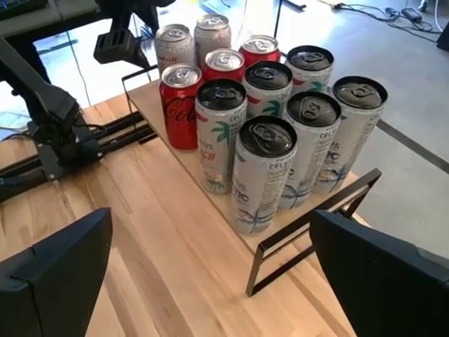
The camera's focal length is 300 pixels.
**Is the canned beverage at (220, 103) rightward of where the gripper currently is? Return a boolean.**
True

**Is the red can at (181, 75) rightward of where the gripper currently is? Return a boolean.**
False

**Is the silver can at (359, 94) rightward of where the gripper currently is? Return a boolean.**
True

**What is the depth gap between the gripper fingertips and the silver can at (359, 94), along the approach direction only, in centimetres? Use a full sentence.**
The approach-axis offset between the TCP and the silver can at (359, 94) is 23.0 cm.

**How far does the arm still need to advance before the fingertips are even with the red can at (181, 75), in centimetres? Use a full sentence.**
Looking down the gripper's axis, the fingertips are behind the red can at (181, 75) by 33.3 cm.

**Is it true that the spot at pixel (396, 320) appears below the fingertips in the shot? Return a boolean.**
True.

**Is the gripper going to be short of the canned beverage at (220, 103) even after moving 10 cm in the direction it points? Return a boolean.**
True

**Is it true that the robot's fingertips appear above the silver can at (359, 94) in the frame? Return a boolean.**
False.

